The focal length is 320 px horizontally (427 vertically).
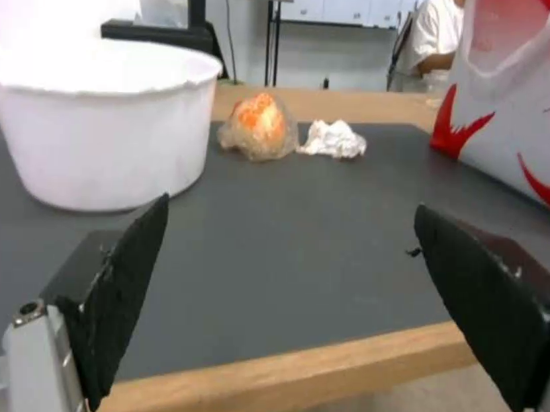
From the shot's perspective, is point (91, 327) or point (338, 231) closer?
point (91, 327)

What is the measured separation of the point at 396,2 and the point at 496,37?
3.192 metres

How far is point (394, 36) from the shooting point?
11.110 ft

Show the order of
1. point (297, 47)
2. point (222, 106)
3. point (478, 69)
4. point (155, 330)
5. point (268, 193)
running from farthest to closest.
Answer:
point (297, 47)
point (222, 106)
point (478, 69)
point (268, 193)
point (155, 330)

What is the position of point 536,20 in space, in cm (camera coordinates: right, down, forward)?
(27.1, -14.5, 34.3)

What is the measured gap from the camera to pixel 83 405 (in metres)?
0.074

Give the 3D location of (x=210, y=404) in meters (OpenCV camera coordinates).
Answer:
(-0.037, 0.085, 0.180)

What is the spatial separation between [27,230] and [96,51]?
0.221 meters

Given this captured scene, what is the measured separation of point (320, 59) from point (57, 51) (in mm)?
3089

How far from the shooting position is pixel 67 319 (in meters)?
0.074

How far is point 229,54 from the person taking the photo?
2900 millimetres

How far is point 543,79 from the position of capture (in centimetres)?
35.1

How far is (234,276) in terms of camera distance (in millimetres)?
248

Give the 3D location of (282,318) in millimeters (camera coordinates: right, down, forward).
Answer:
(5, 58, 220)

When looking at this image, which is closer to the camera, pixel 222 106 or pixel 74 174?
pixel 74 174

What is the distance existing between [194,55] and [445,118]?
38.2 centimetres

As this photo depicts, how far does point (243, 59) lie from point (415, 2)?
1.756 meters

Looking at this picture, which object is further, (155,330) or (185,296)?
(185,296)

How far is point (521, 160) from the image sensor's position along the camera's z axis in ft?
1.295

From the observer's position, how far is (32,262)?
0.232 metres

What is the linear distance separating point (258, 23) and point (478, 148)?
274.0 centimetres

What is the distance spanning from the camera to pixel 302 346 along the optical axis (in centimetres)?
20.6

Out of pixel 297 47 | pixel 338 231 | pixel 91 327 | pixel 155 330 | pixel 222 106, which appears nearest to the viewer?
pixel 91 327
